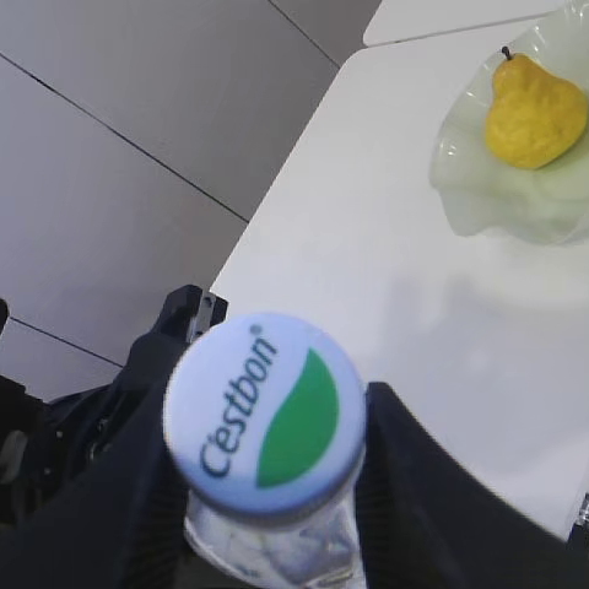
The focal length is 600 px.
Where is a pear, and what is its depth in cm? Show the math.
Location: (535, 117)
Edges: (494, 95), (573, 144)
Apparent span = √((573 - 494)² + (144 - 95)²) = 93 px
Real span ≈ 7.1 cm
Distance from the camera = focal length × real span / apparent span = 600 × 7.1 / 93 = 45.8 cm
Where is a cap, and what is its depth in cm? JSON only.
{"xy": [269, 412], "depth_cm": 9.3}
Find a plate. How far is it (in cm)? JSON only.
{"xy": [491, 204], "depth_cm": 48.0}
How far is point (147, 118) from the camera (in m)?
1.23
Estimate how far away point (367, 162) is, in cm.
69.3
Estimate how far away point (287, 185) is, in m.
0.81
